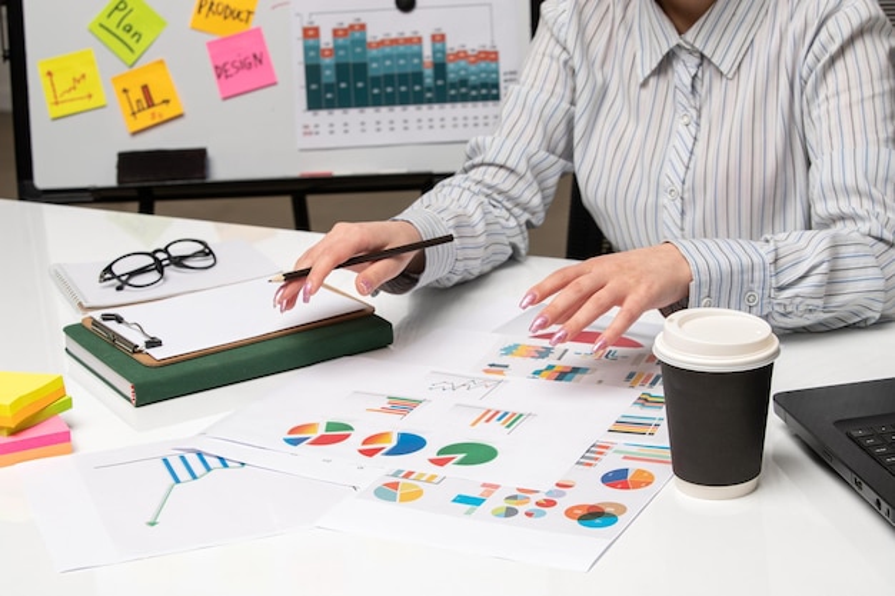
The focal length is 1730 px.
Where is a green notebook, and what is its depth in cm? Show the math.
Position in the image: (223, 360)
Edge pixels: (77, 360), (392, 338)
Apparent span = √((392 − 77)² + (360 − 338)²) = 316 px
Real span ≈ 22.9 cm
Distance from the camera = focal length × real span ÷ apparent span = 1730 × 22.9 ÷ 316 = 125.4 cm
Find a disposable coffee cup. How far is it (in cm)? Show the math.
Position in the image: (717, 398)
Edge pixels: (715, 309), (718, 498)
Apparent span = √((718 − 715)² + (498 − 309)²) = 189 px
Real span ≈ 11.2 cm
Distance from the camera = focal length × real span ÷ apparent span = 1730 × 11.2 ÷ 189 = 102.5 cm
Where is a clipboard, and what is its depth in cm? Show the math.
Position in the image: (245, 340)
Edge pixels: (85, 326), (373, 312)
Apparent span = √((373 − 85)² + (326 − 312)²) = 288 px
Real span ≈ 21.3 cm
Distance from the camera = focal length × real span ÷ apparent span = 1730 × 21.3 ÷ 288 = 127.9 cm
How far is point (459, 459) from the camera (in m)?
1.104
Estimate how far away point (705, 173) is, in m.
1.529
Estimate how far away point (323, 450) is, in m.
1.124
